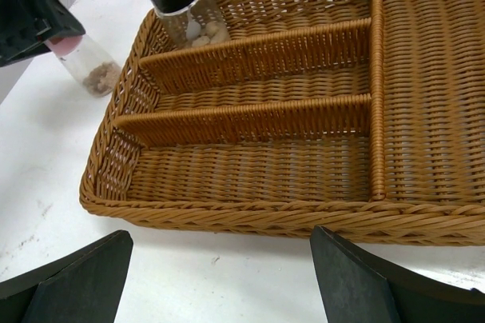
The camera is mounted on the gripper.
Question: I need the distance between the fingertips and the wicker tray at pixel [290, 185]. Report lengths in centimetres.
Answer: 15.2 cm

